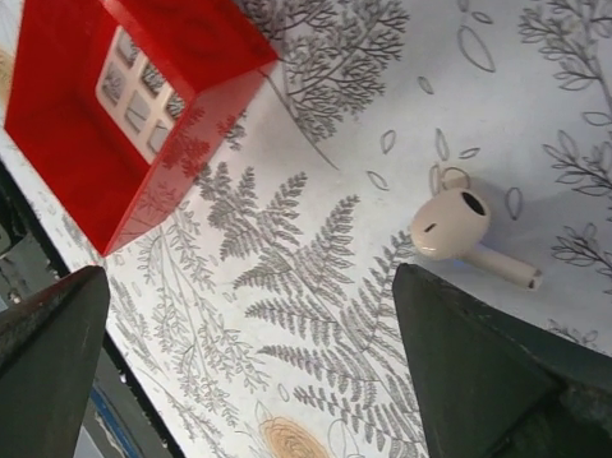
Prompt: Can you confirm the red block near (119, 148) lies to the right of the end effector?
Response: No.

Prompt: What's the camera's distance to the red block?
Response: About 217 millimetres.

